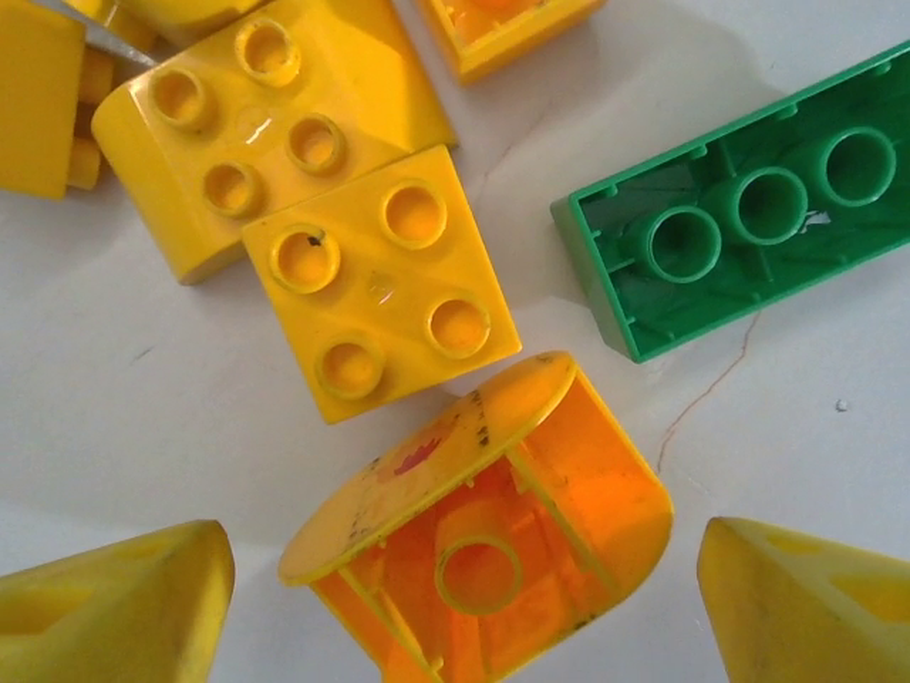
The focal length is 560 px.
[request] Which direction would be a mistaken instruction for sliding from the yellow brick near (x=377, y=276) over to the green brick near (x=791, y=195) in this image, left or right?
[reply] left
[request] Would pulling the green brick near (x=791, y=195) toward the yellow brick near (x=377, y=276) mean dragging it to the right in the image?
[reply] no
